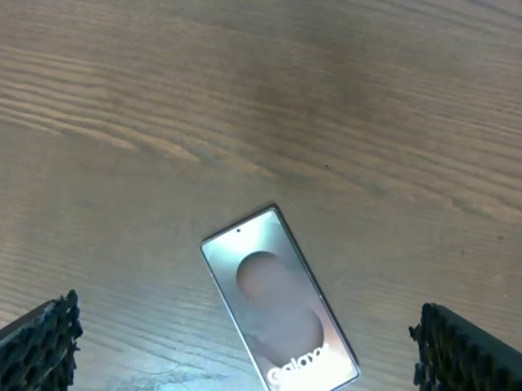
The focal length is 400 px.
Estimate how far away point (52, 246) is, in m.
0.369
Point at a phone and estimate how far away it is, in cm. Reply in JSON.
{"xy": [300, 353], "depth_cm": 35.1}
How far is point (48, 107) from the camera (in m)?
0.394
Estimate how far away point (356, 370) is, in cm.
34.8
